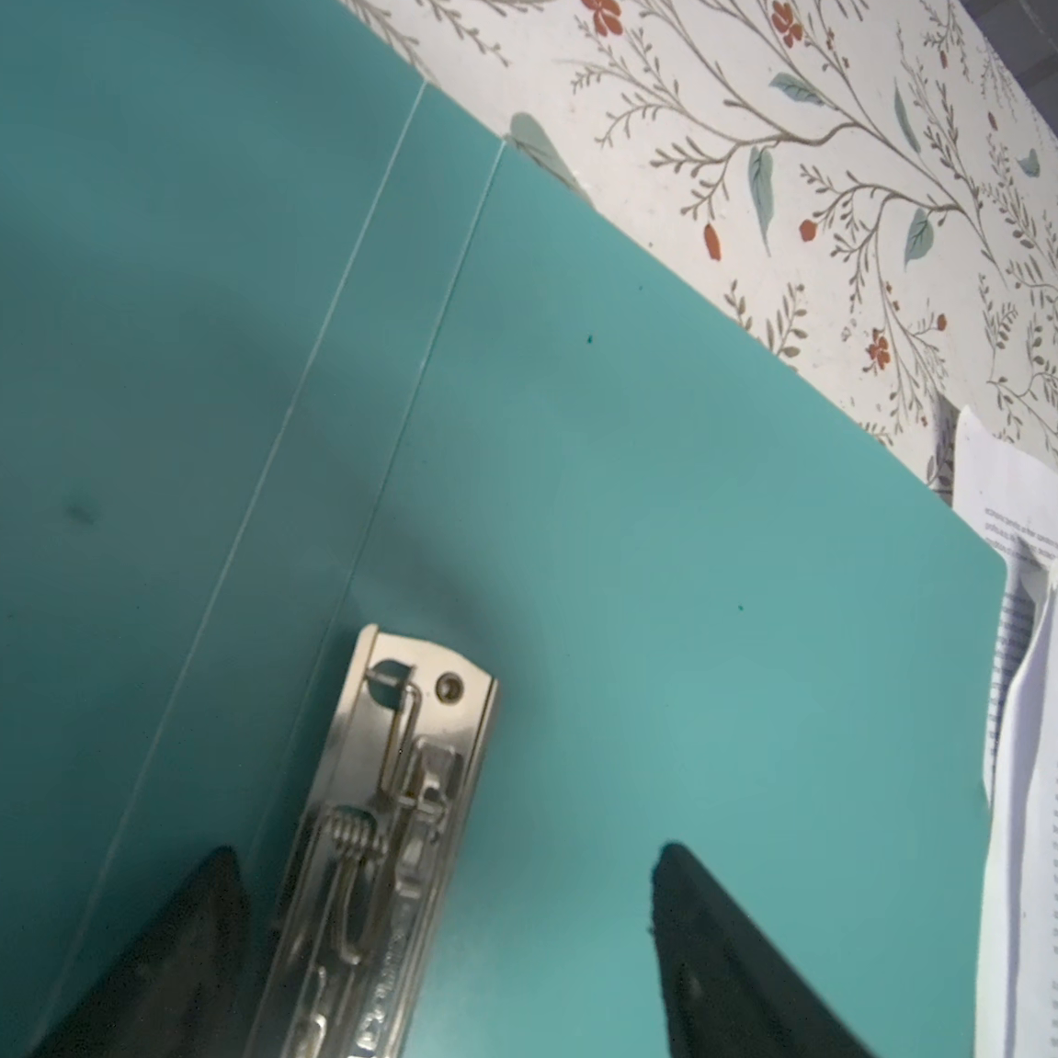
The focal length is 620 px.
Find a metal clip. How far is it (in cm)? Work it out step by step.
Pixel: (401, 789)
Edges: (292, 848), (443, 893)
Apparent size = √((443 − 292)² + (893 − 848)²) = 158 px
True size ≈ 2.7 cm
Distance = focal length × true size ÷ apparent size = 620 × 2.7 ÷ 158 = 10.6 cm
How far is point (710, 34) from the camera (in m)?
0.186
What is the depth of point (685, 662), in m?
0.149
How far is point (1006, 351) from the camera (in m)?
0.264
